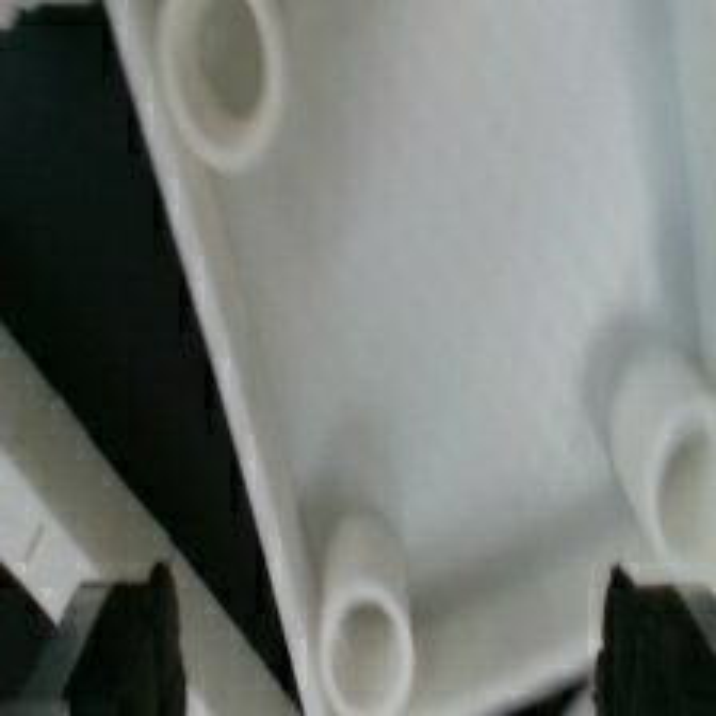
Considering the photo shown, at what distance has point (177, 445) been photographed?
0.634ft

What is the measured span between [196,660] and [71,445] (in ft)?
0.208

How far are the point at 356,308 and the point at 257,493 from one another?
0.165 feet

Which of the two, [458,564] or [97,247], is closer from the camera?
[97,247]

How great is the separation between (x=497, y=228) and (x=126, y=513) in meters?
0.149

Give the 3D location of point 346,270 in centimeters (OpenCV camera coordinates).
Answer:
(-0.6, -1.6, 17.9)

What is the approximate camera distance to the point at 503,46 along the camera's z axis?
0.166m

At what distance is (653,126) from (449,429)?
91mm

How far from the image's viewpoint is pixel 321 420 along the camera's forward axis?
19.0 centimetres

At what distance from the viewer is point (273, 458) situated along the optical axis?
181 millimetres

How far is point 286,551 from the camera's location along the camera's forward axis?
0.585ft

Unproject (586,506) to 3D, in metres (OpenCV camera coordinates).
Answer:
(0.086, 0.034, 0.195)

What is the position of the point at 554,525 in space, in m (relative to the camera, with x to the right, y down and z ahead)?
(0.075, 0.038, 0.197)

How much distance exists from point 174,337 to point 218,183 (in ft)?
0.123

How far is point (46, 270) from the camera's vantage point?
0.181 meters

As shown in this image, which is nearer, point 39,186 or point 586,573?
point 39,186

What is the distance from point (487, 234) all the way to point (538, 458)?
5.4 cm

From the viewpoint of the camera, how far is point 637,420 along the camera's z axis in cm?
17.7

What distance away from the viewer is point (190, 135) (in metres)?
0.147

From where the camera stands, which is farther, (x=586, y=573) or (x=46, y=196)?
(x=586, y=573)

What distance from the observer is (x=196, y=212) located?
15.5 cm
